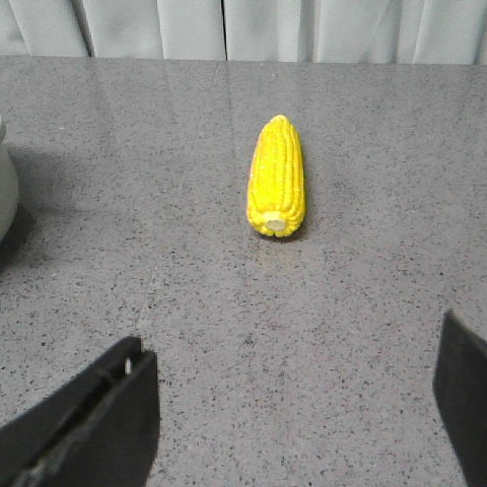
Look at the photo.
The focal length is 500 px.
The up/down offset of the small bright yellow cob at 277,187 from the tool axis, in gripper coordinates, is 4.4 cm down.
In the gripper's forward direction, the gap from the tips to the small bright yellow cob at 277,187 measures 32.0 cm.
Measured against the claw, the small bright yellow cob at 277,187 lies left.
